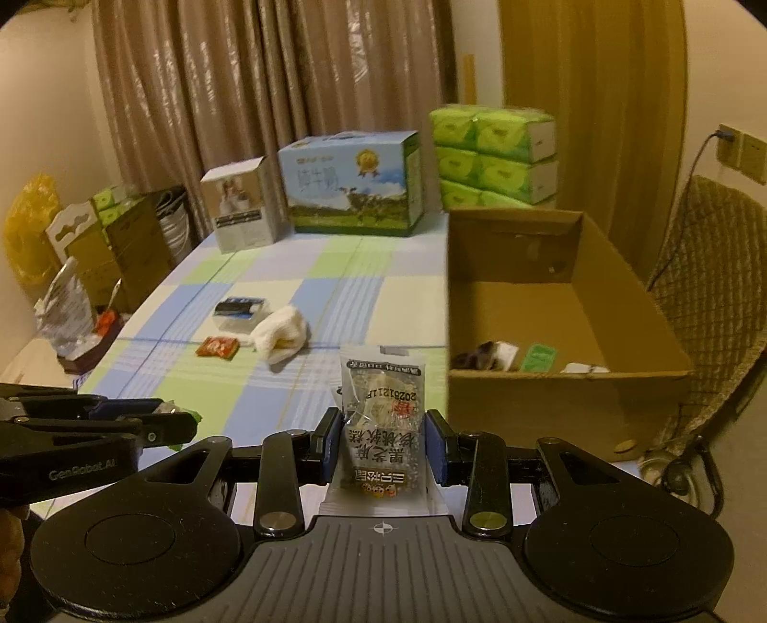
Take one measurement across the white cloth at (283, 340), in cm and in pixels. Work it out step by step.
Actual span ≈ 6.2 cm
Edges: (267, 316), (293, 354)
Span in pixels = √((293 − 267)² + (354 − 316)²) = 46 px
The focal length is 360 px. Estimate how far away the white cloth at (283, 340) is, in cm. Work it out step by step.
Depth = focal length × actual span ÷ span in pixels = 360 × 6.2 ÷ 46 = 48.5 cm
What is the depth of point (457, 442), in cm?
10.1
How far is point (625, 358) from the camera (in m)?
0.338
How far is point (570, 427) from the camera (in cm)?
26.1
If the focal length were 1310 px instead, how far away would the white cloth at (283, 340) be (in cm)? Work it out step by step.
Depth = focal length × actual span ÷ span in pixels = 1310 × 6.2 ÷ 46 = 176.6 cm
